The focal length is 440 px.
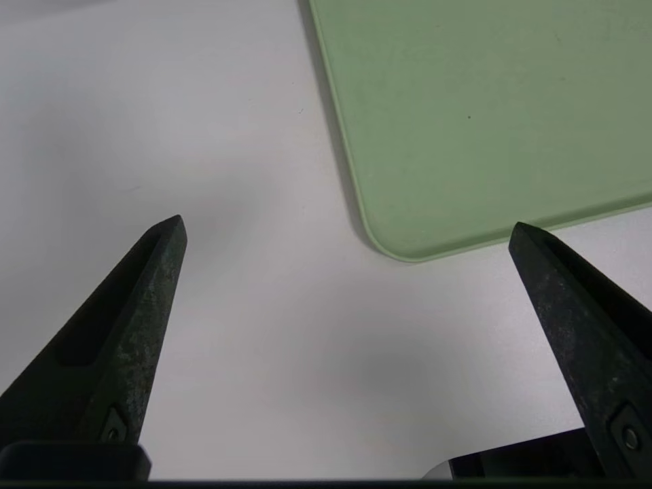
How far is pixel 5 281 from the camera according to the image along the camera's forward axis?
299 millimetres

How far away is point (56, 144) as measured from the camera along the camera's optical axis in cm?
29.8

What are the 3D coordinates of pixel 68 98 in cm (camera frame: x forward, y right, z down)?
(29.8, -18.0, -10.2)

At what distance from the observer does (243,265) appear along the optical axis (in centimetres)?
30.2

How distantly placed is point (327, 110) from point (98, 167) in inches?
6.45

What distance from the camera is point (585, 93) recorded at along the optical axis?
30.1 centimetres

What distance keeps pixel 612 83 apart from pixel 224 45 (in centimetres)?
26.6

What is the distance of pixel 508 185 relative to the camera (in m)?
0.302

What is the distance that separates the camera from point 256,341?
0.303 meters

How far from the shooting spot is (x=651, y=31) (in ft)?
0.986

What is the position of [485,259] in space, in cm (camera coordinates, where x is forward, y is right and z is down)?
(30.4, 10.9, 1.1)

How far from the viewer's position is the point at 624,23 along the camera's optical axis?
0.300 m

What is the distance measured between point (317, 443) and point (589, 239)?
235 millimetres

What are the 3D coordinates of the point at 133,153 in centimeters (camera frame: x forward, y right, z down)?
(29.9, -13.4, -6.3)

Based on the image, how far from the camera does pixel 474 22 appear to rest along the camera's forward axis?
299 millimetres

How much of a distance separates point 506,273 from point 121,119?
0.287 meters

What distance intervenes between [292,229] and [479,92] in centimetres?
15.8

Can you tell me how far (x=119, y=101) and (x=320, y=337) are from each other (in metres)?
0.215
